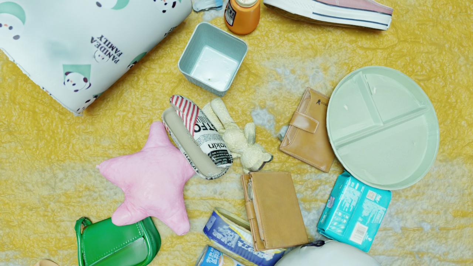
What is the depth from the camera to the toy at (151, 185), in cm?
58.2
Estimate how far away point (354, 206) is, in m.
0.597
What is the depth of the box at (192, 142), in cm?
59.1
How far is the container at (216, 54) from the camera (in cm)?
58.4
